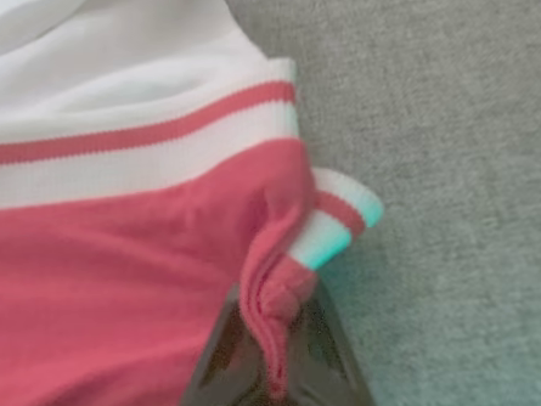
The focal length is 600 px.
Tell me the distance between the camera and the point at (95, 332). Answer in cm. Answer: 9.9
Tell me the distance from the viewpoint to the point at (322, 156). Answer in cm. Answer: 12.1
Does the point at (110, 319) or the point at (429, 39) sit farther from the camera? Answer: point at (429, 39)
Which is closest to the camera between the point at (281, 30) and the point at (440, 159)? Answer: point at (440, 159)
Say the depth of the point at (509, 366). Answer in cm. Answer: 8.6
